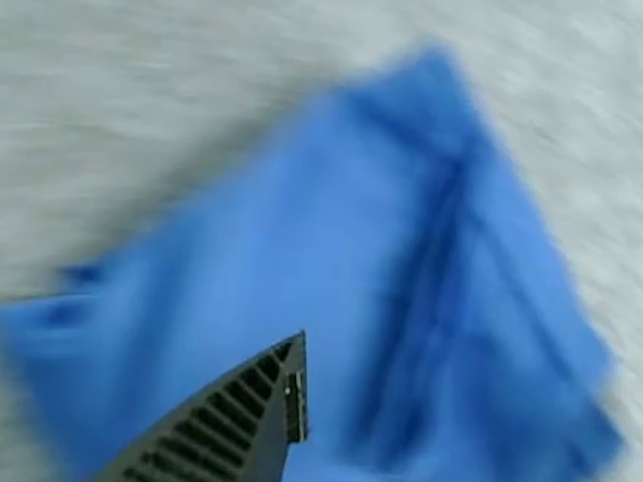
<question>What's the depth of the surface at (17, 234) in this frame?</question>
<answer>From the lens, the surface at (17, 234) is about 0.235 meters away.</answer>
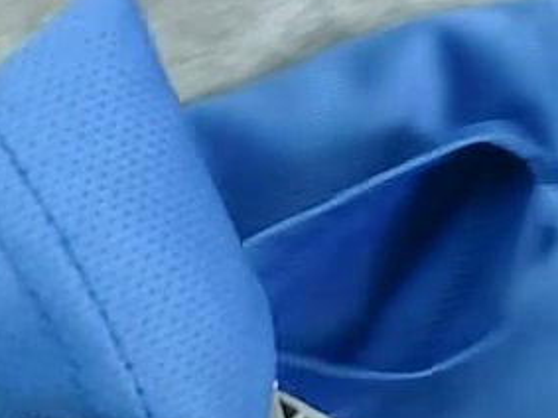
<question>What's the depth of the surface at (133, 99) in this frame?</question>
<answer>From the lens, the surface at (133, 99) is about 0.111 meters away.</answer>
